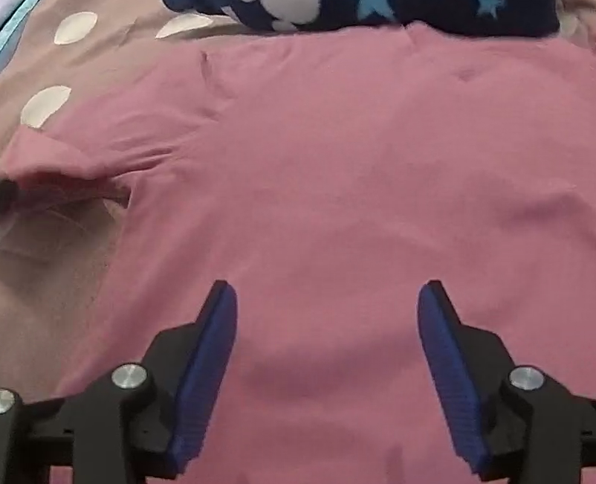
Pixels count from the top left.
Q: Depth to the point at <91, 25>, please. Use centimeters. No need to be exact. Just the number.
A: 52
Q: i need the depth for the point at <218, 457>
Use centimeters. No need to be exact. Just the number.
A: 17
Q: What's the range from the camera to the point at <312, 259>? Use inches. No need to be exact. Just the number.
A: 8
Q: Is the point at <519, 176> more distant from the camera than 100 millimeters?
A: yes
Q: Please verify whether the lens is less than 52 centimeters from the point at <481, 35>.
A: yes
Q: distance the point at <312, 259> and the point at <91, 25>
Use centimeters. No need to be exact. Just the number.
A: 52
